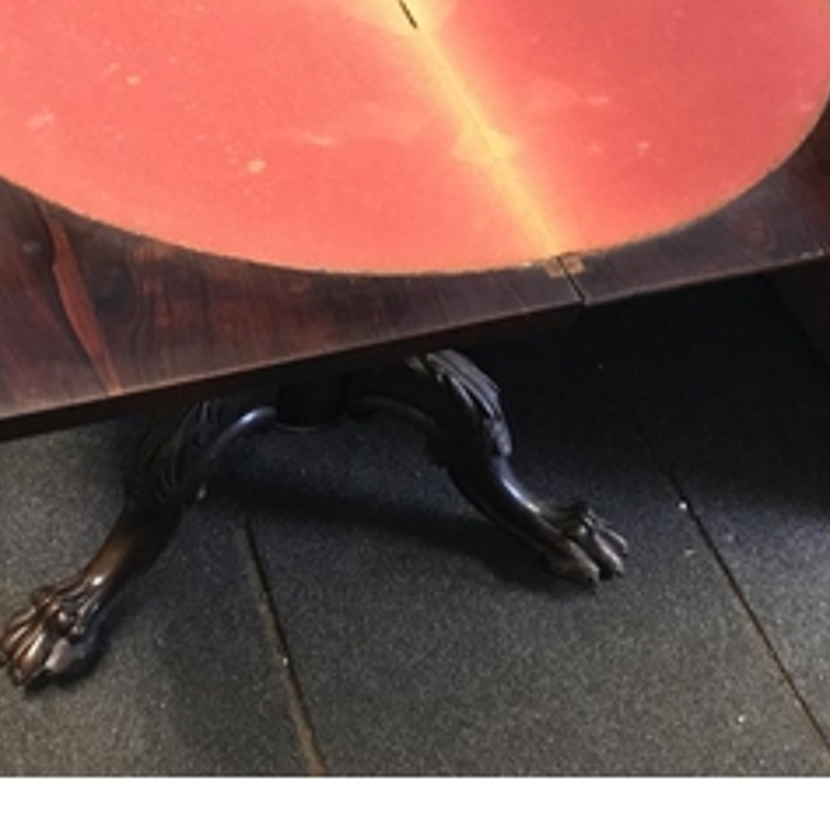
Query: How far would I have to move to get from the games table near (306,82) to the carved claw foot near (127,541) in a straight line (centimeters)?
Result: approx. 59.3 cm
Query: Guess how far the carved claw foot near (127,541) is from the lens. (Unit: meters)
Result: approx. 1.939 m
